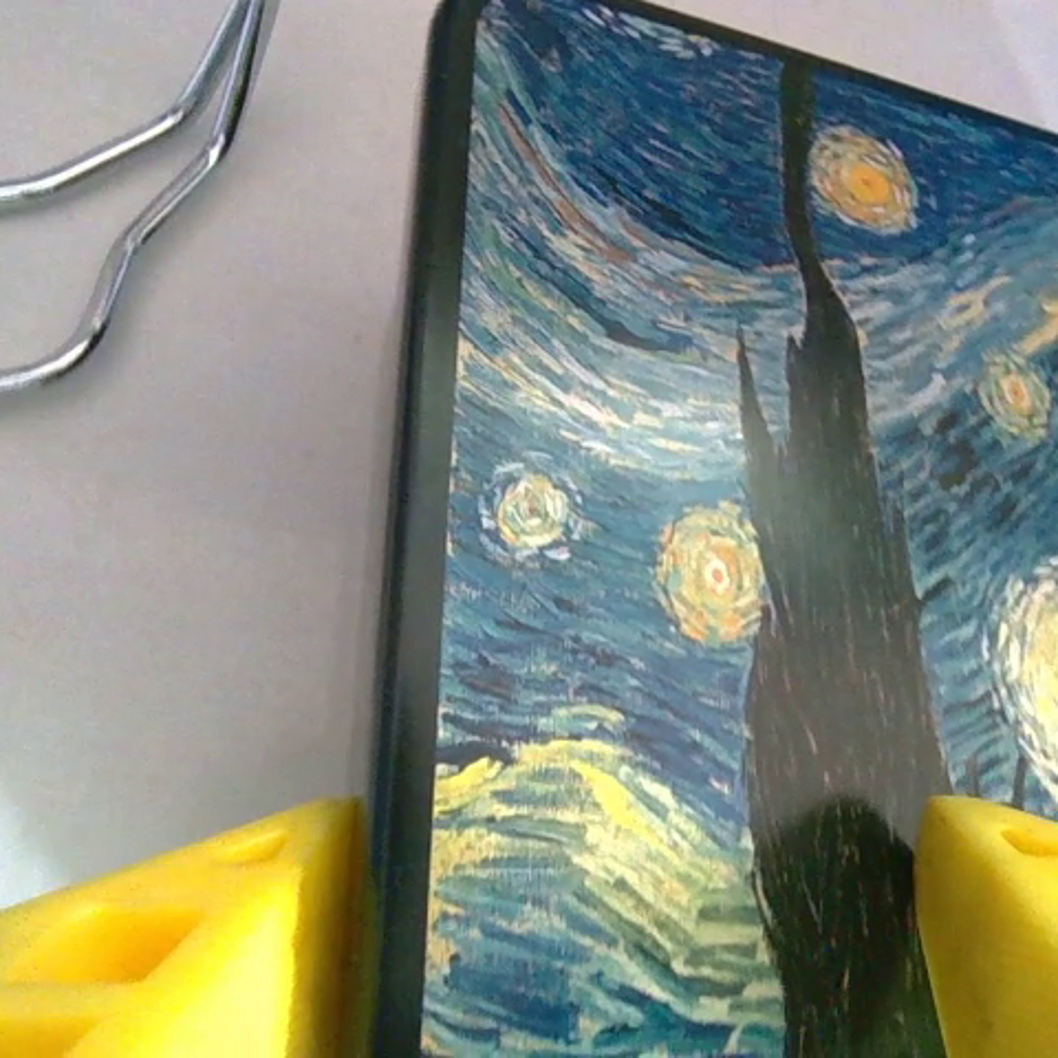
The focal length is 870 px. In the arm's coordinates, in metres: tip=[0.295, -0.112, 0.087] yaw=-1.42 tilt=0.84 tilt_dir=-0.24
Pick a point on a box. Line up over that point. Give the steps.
Box: at (653, 552)
Spot straight below the gripper: (646, 850)
Offset right in the picture ≈ -0.005 m
Offset up in the picture ≈ 0.030 m
Picture right, in the arm's axes = (cos(yaw), sin(yaw)) = (cos(-1.42), sin(-1.42)) = (0.150, -0.989)
Picture up, in the arm's axes = (-sin(yaw), cos(yaw)) = (0.989, 0.150)
Move = offset right * picture right + offset up * picture up = -0.005 * (0.150, -0.989) + 0.030 * (0.989, 0.150) = (0.029, 0.009) m
New position = tip + move = (0.295, -0.112) + (0.029, 0.009) = (0.324, -0.103) m
Length of the move = sqrt(0.029^2 + 0.009^2) = 0.030 m
Already lined up (within 0.02 m)? 0.030 >= 0.02, so no
